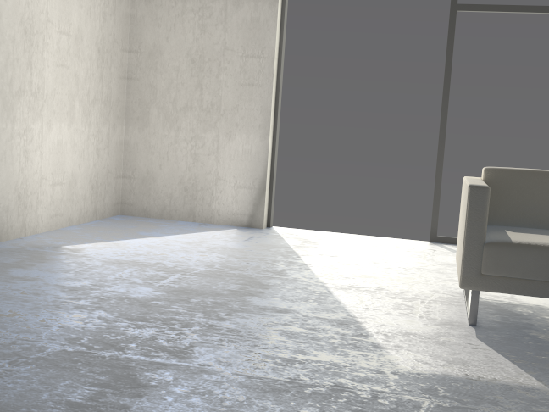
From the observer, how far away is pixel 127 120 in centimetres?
597

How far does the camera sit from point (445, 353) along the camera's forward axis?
108 inches

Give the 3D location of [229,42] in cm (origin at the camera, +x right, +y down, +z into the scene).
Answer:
(-35, -125, 574)

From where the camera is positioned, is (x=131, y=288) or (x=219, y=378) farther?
(x=131, y=288)

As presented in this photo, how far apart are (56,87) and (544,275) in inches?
129

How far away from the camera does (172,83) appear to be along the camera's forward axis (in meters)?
5.86

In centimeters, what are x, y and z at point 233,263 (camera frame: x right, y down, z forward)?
(-23, 32, 425)

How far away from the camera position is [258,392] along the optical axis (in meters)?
2.20

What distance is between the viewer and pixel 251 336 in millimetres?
2787

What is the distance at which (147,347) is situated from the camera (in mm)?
2556

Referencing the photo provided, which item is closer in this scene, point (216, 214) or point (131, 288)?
point (131, 288)

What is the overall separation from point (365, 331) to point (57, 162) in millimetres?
2803

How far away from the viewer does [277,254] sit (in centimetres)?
465

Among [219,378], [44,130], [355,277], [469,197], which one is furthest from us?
[44,130]

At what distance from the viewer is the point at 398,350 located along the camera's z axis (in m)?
2.74

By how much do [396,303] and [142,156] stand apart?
3.06 m

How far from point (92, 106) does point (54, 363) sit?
3377mm

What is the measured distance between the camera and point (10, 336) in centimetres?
256

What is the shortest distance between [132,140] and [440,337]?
3.65 meters

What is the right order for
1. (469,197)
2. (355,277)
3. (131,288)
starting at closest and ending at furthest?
(469,197)
(131,288)
(355,277)

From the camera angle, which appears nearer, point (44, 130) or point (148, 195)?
point (44, 130)

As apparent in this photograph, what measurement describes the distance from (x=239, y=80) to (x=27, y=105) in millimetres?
1760

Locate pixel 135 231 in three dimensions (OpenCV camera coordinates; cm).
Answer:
(-96, 18, 519)
